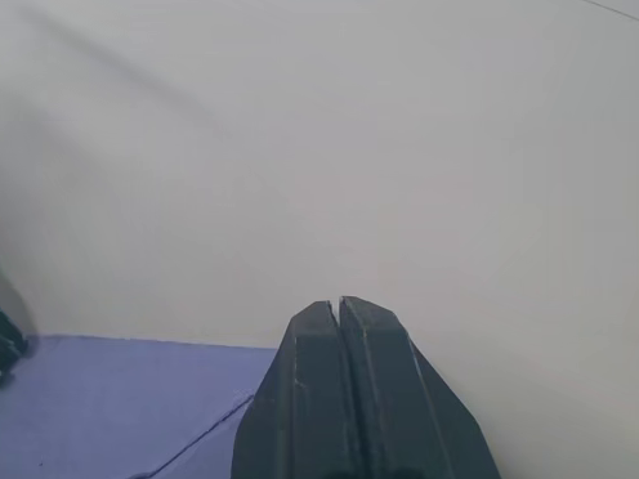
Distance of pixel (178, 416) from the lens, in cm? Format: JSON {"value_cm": 9.1}
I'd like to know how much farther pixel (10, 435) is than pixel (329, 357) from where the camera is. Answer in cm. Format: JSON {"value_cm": 2.0}
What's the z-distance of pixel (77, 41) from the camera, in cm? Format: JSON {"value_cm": 15.8}
